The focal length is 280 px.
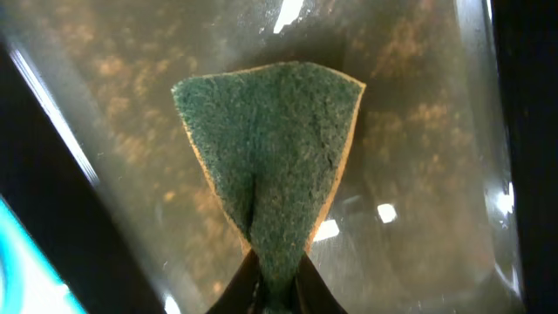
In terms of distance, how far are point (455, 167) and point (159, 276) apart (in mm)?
153

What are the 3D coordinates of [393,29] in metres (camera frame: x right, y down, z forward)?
(0.043, -0.046, 0.103)

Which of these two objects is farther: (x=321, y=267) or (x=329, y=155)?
(x=321, y=267)

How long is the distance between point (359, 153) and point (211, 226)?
7.7 cm

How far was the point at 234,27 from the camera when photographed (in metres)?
0.107

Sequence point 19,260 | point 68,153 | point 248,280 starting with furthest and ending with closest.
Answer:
point 19,260, point 68,153, point 248,280

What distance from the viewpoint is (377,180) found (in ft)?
0.403

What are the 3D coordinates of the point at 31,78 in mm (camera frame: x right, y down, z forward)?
(-103, -33, 118)

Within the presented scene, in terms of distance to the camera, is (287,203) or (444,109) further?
(444,109)

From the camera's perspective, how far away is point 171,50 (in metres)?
0.112

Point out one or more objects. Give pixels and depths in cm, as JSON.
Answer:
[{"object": "green sponge", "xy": [265, 149], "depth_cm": 8.4}]

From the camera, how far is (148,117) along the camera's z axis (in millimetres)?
121

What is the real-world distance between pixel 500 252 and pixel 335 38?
0.397ft

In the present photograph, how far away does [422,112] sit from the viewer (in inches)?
4.41

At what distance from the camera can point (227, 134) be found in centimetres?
8.6

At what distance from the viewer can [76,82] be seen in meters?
0.118

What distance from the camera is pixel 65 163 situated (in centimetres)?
12.5
